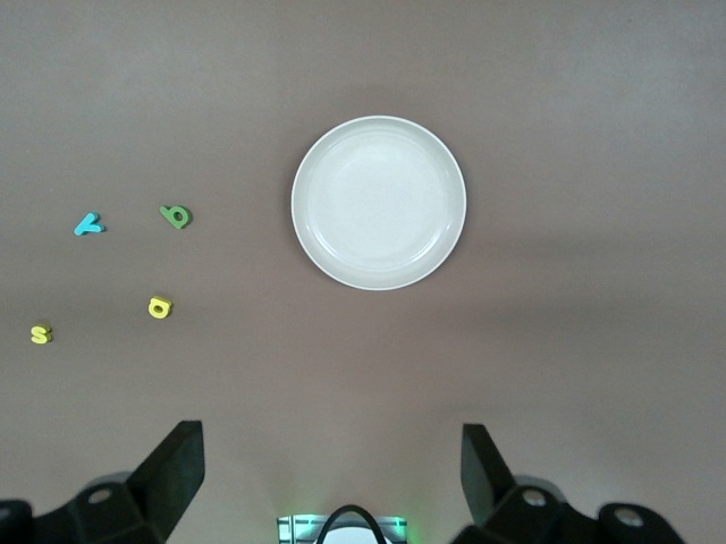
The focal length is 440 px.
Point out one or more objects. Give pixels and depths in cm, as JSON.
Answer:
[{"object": "beige plate", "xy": [379, 204], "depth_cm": 51.7}]

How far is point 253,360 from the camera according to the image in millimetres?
585

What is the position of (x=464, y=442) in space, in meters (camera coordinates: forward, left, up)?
(0.144, -0.032, -0.055)

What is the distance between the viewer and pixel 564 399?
0.599m

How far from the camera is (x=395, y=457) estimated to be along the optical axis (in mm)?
629

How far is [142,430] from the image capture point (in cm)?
62.0

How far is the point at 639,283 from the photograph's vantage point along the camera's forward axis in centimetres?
54.7

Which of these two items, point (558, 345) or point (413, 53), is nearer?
point (413, 53)

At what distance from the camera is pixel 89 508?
0.100 m

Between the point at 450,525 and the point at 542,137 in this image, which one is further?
the point at 450,525

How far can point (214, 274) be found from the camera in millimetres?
548

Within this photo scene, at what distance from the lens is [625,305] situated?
55.6cm

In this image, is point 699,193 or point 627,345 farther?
point 627,345

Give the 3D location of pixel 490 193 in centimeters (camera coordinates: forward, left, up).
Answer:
(51.5, -14.7, 9.5)

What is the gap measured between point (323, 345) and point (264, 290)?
0.105 meters

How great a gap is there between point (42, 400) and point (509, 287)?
65.3cm

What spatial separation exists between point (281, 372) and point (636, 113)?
0.530 metres

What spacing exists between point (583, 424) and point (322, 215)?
46.2cm
